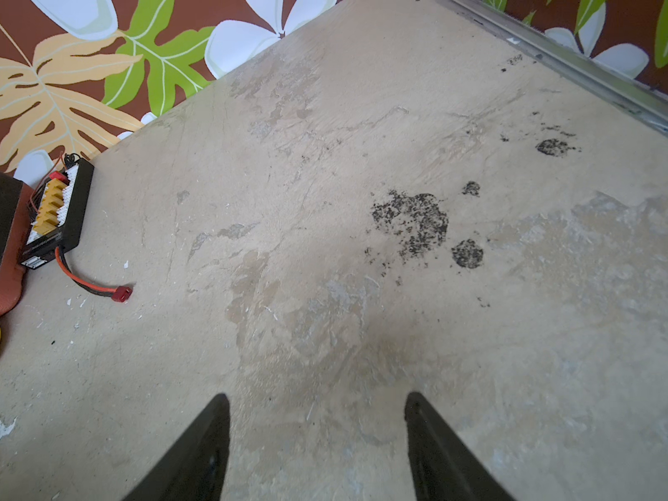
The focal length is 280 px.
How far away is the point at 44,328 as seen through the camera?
26.5 centimetres

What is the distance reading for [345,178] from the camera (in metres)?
0.24

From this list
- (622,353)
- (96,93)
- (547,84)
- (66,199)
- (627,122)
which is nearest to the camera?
(622,353)

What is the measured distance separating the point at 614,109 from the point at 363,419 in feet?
0.84

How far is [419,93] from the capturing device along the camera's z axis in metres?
0.26

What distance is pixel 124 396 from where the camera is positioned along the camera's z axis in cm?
20.8

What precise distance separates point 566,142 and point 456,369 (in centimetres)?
16.6

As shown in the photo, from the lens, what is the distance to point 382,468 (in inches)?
5.96

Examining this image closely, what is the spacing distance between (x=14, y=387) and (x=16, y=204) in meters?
0.22

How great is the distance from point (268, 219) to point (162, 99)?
322 millimetres

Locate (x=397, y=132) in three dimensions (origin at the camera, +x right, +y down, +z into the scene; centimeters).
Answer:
(5.4, -9.7, 25.1)

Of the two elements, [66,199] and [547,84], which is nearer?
[547,84]

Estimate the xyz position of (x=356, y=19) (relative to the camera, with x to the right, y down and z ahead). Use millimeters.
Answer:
(26, -268, 352)

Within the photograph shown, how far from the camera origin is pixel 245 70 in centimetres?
37.7

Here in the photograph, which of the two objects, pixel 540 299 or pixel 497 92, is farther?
pixel 497 92

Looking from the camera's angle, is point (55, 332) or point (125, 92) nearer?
point (55, 332)

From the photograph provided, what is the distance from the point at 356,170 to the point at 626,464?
217 mm

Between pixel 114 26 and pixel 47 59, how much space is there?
0.303ft

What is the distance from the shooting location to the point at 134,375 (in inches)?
8.42

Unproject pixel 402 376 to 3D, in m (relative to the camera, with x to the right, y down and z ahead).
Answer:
(0.039, 0.068, 0.168)

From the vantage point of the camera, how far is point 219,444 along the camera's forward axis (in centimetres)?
8.4

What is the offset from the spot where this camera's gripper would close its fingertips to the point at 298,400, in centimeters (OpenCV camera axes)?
(-1.5, 3.8, 8.2)

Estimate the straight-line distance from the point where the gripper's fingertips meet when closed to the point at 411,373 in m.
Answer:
0.09

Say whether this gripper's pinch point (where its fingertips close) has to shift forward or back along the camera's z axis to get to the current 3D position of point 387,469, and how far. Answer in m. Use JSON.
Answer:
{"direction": "forward", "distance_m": 0.056}

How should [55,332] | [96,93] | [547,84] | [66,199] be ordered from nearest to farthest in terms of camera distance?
[547,84] → [55,332] → [66,199] → [96,93]

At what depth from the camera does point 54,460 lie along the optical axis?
200 millimetres

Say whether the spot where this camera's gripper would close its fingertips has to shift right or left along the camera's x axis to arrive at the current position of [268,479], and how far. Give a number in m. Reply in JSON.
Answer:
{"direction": "left", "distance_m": 0.031}
